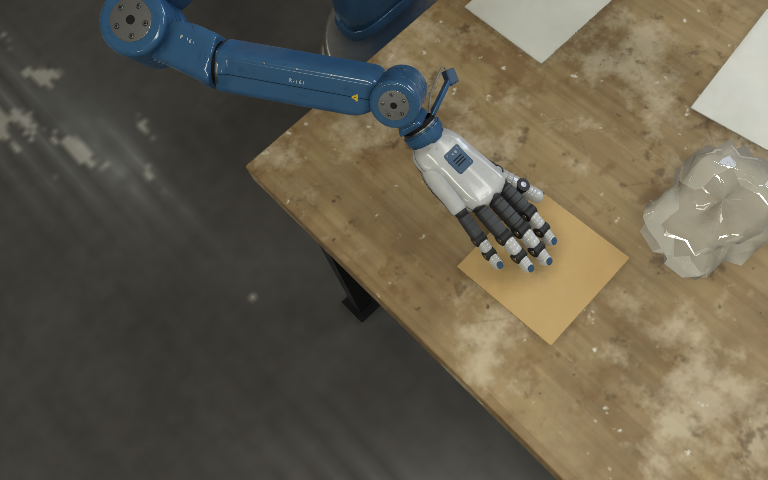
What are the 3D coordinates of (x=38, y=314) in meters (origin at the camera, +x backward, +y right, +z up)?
(-2.208, -1.077, -0.232)

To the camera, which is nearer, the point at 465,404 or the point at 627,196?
the point at 627,196

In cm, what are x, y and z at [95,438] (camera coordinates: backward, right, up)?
(-203.8, -83.0, -57.1)

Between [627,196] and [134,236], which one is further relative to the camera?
[134,236]

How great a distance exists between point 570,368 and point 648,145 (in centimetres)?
42.2

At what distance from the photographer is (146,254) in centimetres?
224.1

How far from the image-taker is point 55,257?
2.276 metres

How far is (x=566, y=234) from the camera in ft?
3.894

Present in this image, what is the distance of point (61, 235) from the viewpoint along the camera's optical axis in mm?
2304

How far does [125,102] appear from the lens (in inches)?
97.40

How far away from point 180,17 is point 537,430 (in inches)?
34.41

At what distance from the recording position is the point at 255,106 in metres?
2.402

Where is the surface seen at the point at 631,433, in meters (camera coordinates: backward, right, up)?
(-1.061, 0.371, -0.290)

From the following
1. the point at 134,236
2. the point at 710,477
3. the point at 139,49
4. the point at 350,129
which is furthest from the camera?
the point at 134,236

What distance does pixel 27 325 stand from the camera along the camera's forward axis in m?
2.198

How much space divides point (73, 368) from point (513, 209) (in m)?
1.576

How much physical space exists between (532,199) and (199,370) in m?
1.282

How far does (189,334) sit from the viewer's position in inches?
83.58

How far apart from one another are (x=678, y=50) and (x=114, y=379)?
173.4cm

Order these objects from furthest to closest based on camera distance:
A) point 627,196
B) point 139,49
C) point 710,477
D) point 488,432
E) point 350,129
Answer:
1. point 488,432
2. point 350,129
3. point 627,196
4. point 139,49
5. point 710,477

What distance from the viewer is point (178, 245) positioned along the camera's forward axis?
223.9 centimetres

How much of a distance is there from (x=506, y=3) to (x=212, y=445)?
1404mm
